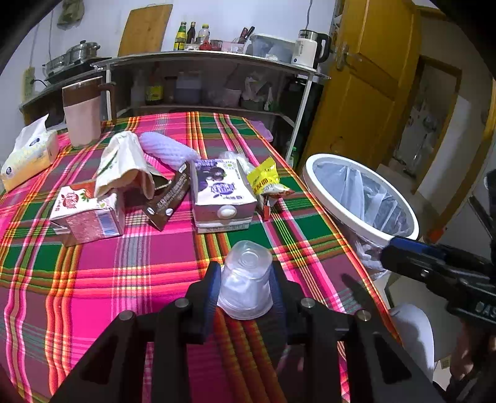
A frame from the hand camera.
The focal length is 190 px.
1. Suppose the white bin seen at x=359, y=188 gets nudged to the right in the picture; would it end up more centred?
no
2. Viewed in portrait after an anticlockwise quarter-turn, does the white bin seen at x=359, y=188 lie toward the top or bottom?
top
